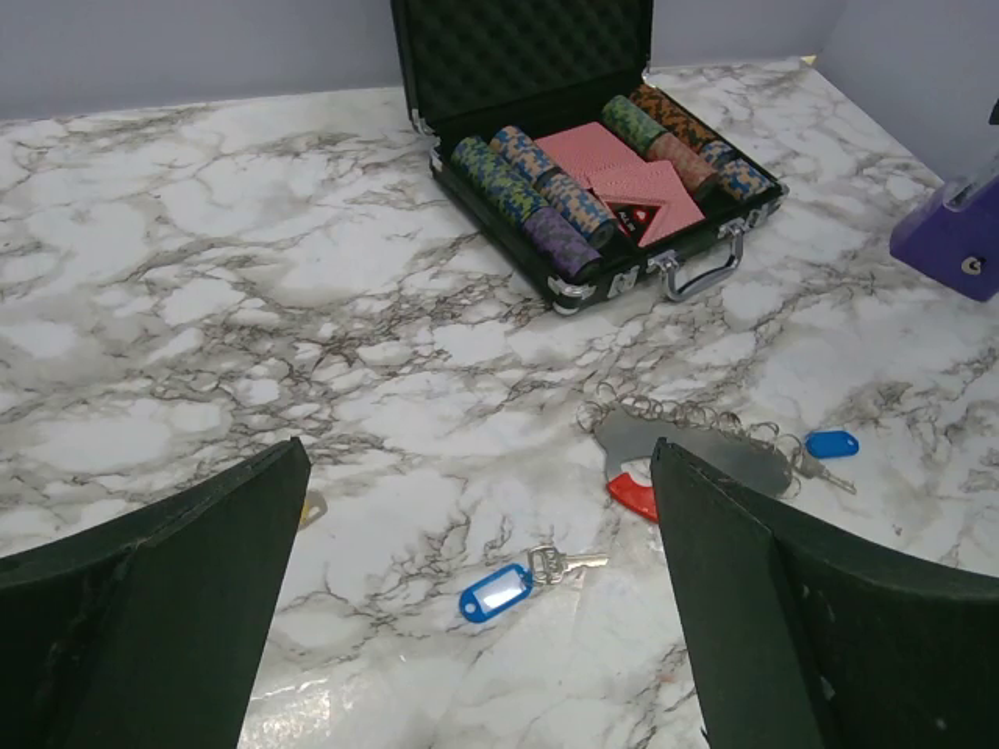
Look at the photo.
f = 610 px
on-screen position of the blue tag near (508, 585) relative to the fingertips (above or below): Below.
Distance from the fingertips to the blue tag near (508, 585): 25 centimeters.
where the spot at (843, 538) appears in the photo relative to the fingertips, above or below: Below.
